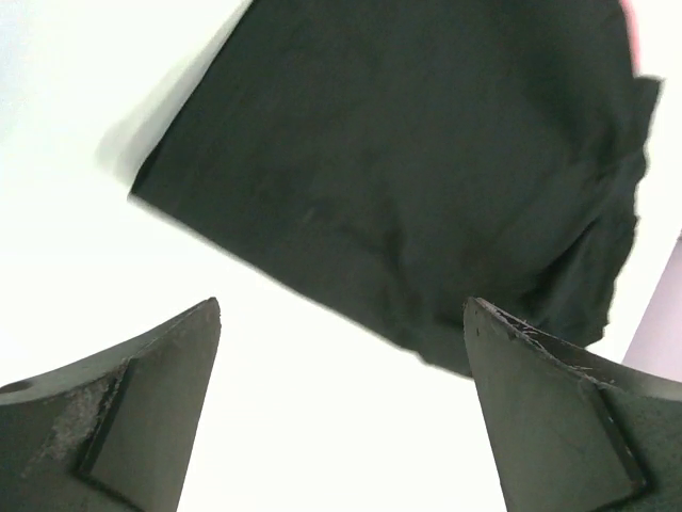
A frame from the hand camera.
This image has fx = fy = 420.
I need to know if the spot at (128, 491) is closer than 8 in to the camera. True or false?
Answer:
True.
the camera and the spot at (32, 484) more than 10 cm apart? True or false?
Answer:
False.
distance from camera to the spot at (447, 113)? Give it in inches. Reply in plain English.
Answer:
The spot at (447, 113) sits 11.4 in from the camera.
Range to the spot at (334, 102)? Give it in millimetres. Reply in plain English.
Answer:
The spot at (334, 102) is at a depth of 233 mm.
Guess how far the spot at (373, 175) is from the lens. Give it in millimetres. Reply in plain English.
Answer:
The spot at (373, 175) sits 265 mm from the camera.
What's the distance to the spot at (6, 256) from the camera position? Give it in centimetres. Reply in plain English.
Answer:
The depth of the spot at (6, 256) is 16.3 cm.
